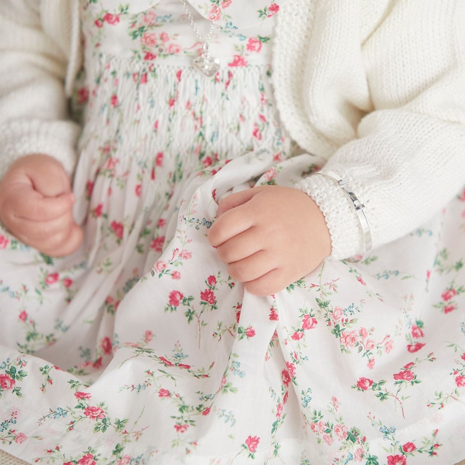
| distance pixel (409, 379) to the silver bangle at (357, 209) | 8.5 centimeters |
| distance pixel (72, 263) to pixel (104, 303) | 4.0 centimeters |
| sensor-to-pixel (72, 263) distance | 42.0 centimeters |
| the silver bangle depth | 34.3 centimeters |
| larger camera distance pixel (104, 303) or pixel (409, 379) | Pixel (104, 303) |
